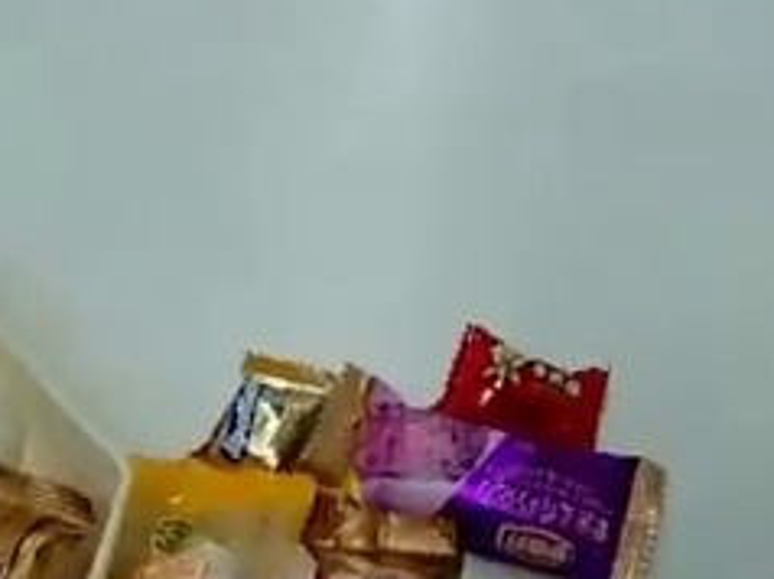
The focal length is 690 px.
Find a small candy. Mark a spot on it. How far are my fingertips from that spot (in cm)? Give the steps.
Where the fingertips would meet: pixel (348, 564), depth ≈ 12.4 cm
Small candy: pixel (512, 391), depth ≈ 17.5 cm
Ahead = object depth - fingertip depth = 17.5 - 12.4 = 5.1 cm
Right of the fingertips ≈ 4.2 cm
Down from the fingertips ≈ -2.6 cm
Total distance = √(ahead² + right² + down²) = √(5.1² + 4.2² + (-2.6)²) = 7.1 cm
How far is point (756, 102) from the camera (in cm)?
26.0
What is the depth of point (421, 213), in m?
0.226
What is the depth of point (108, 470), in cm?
14.8
